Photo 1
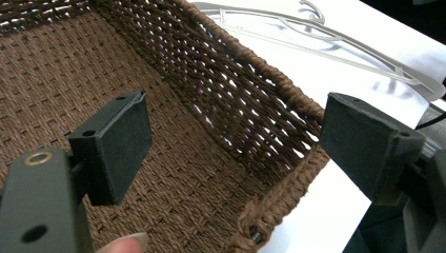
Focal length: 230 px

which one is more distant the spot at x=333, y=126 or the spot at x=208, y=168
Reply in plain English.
That's the spot at x=208, y=168.
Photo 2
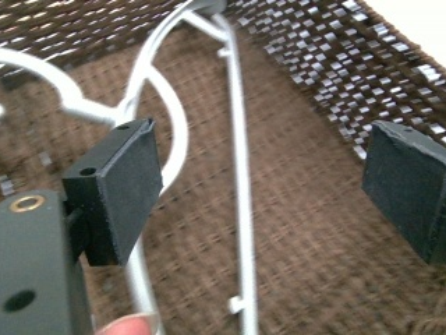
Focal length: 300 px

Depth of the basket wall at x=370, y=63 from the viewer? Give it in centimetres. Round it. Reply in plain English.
Approximately 23 cm.
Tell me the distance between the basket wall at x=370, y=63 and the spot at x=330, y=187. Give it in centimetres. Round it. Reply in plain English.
roughly 11 cm
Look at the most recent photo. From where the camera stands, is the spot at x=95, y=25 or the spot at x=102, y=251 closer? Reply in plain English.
I'd say the spot at x=102, y=251.
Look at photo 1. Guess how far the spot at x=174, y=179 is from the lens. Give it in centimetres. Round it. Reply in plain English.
About 22 cm from the camera.
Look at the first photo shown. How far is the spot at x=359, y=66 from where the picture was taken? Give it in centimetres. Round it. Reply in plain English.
About 39 cm.
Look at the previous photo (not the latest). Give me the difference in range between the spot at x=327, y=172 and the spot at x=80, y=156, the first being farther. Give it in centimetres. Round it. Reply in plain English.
The spot at x=327, y=172 sits 19 cm further back.
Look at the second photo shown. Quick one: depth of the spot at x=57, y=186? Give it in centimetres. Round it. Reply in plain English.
Roughly 24 cm from the viewpoint.
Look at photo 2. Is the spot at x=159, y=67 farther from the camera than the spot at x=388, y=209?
Yes.
